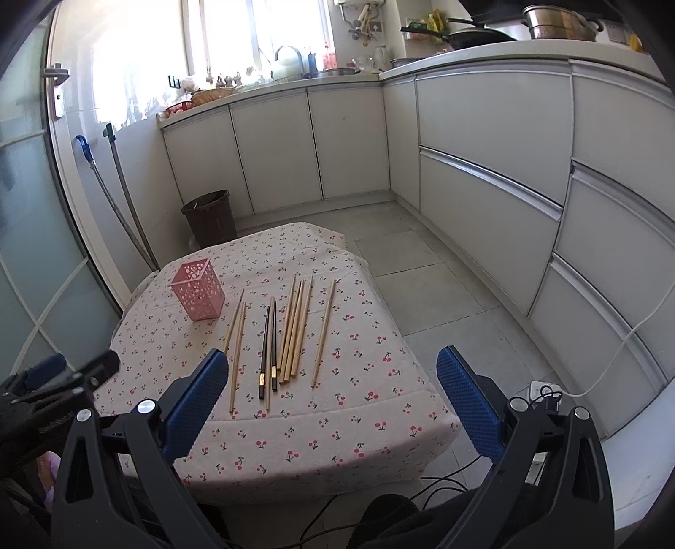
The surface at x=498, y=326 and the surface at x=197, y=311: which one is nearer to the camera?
The closer one is the surface at x=197, y=311.
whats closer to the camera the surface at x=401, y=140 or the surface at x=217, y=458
That's the surface at x=217, y=458.
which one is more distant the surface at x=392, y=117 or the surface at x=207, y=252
The surface at x=392, y=117, it's more distant.
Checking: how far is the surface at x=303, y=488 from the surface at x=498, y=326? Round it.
~69 cm
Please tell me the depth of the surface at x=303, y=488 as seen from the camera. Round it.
Depth: 27 cm.
